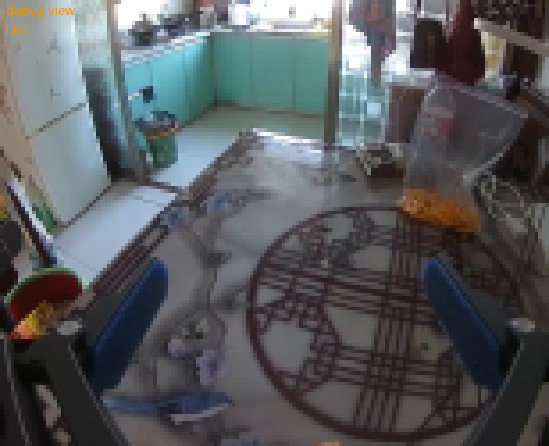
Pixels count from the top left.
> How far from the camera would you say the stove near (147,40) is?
212.5 centimetres
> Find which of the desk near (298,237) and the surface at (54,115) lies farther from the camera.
the surface at (54,115)
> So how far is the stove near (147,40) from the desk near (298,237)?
243.3 centimetres
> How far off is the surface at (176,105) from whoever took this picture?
247.2 centimetres
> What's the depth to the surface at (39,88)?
122.1 centimetres
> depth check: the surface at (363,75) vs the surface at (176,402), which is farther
the surface at (363,75)
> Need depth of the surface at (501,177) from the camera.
63.8 centimetres
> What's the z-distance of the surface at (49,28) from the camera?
110.3 centimetres
